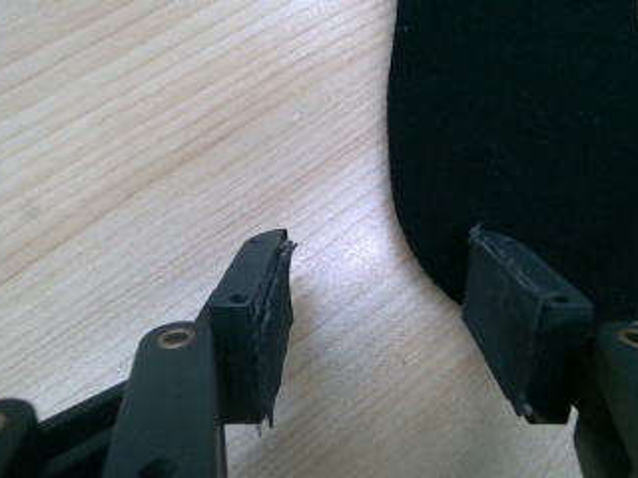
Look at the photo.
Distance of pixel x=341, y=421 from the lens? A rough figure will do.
Roughly 11 centimetres.
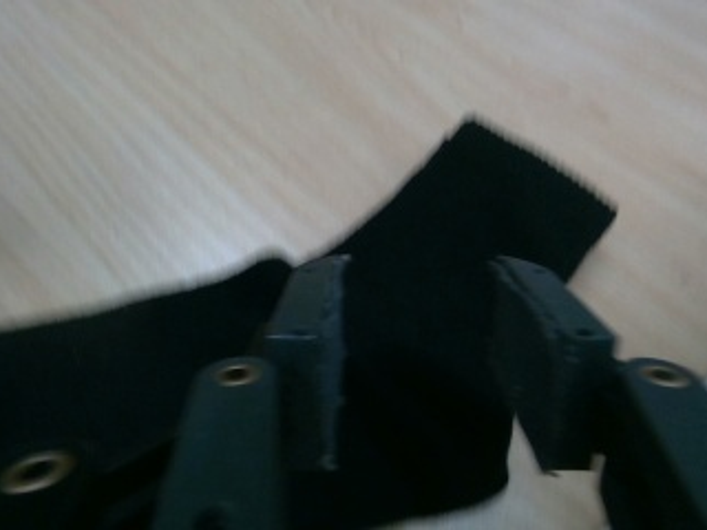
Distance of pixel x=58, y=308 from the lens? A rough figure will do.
Roughly 16 centimetres.
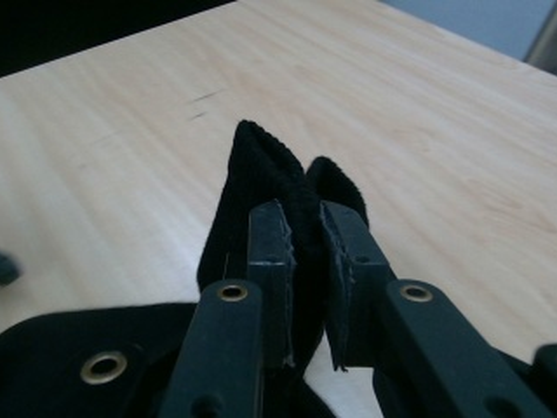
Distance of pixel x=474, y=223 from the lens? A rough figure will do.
Roughly 25 centimetres.
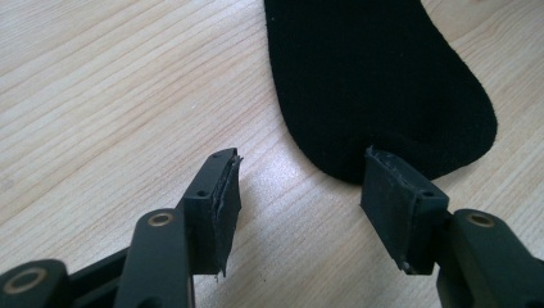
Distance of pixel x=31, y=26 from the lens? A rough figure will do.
Roughly 16 centimetres.
